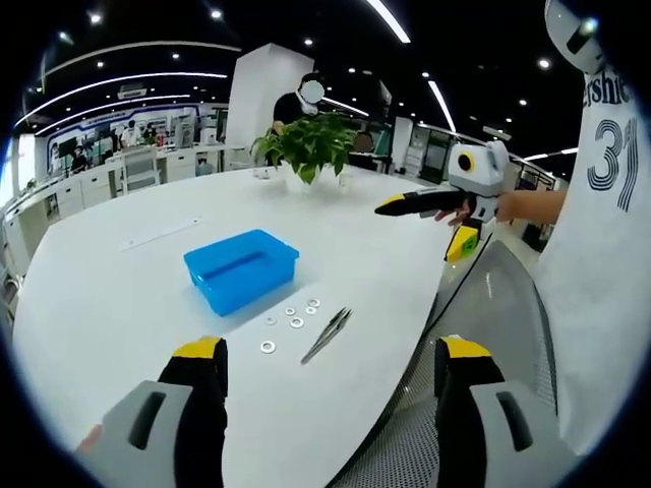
more distant of the spot at pixel column 430, row 353 / the spot at pixel column 289, row 387: The spot at pixel column 430, row 353
the spot at pixel column 210, row 101 vs the spot at pixel column 410, row 387 farther: The spot at pixel column 210, row 101
true distance the spot at pixel column 210, row 101 to the spot at pixel column 410, row 387: 598.7 centimetres
the spot at pixel column 210, row 85/the spot at pixel column 421, row 310 farther from lens: The spot at pixel column 210, row 85
camera-to-spot at pixel column 203, row 80 distance: 335.7 centimetres
the spot at pixel column 210, row 85 to the spot at pixel column 289, row 387 dist: 594.7 centimetres
